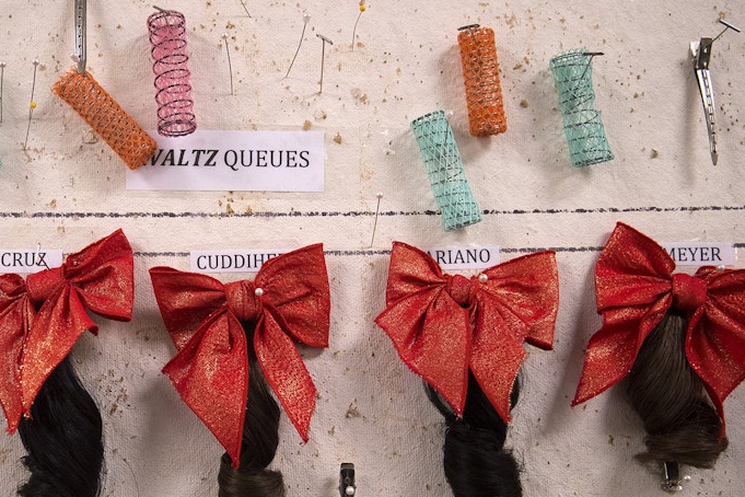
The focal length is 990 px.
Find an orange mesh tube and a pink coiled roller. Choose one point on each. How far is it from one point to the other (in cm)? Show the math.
Orange mesh tube: at (481, 80), depth ≈ 52.7 cm
Pink coiled roller: at (171, 72), depth ≈ 51.7 cm
Offset in the image plane ≈ 16.5 cm
Depth offset = 52.7 - 51.7 = 1.0 cm
Distance = √(offset in the image plane² + depth offset²) = √(16.5² + 1.0²) = 16.5 cm
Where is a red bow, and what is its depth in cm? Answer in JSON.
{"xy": [224, 338], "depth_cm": 50.1}
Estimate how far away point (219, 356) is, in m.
0.50
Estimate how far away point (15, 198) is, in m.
0.54
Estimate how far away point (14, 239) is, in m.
0.54
